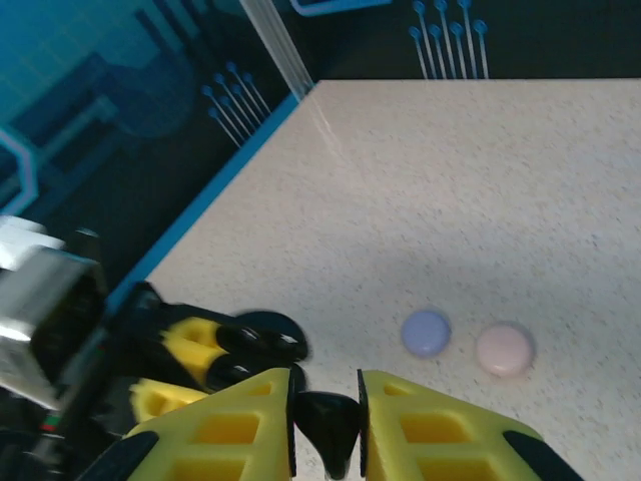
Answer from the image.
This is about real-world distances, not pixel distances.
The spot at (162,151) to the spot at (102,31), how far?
The distance is about 21.1 centimeters.
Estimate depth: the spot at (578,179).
Looks like 44.7 centimeters.
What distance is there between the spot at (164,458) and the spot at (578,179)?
My estimate is 51.5 centimeters.
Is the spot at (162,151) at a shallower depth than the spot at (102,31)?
No.
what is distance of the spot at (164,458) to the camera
Looks like 5.6 centimeters.
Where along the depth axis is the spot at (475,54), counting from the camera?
Maybe 60.6 centimeters.
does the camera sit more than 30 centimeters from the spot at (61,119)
Yes.
